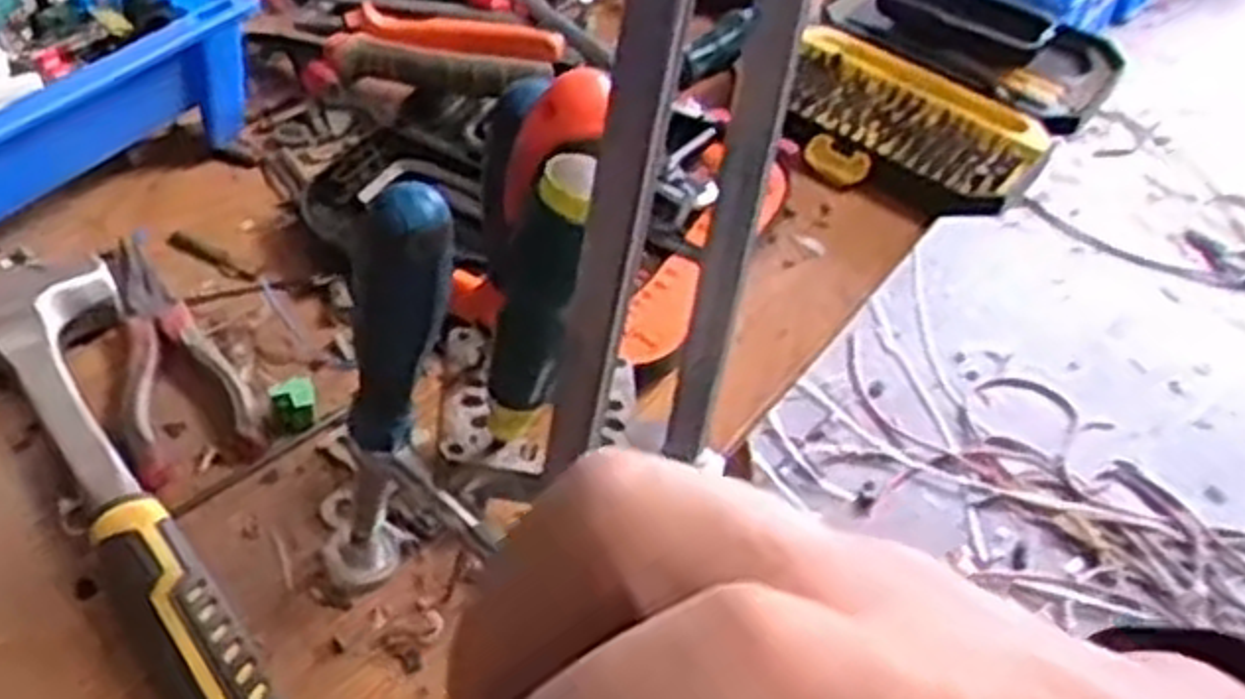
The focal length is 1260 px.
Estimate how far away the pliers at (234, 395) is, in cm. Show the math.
Edges: (136, 232), (158, 489)
True span across the view ≈ 12.0 cm
Span in the image = √((158 - 136)² + (489 - 232)²) = 258 px
Distance from the camera = focal length · true span / span in the image = 1260 · 12.0 / 258 = 58.6 cm
